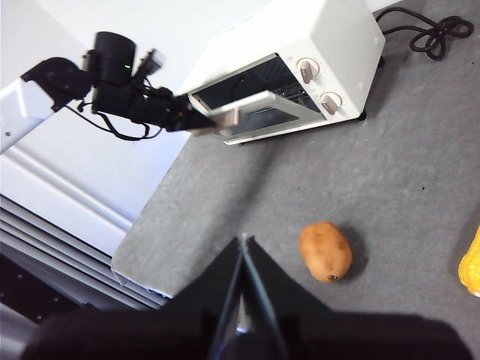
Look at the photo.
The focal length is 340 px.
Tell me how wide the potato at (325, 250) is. 61 millimetres
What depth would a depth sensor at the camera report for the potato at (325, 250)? 430 millimetres
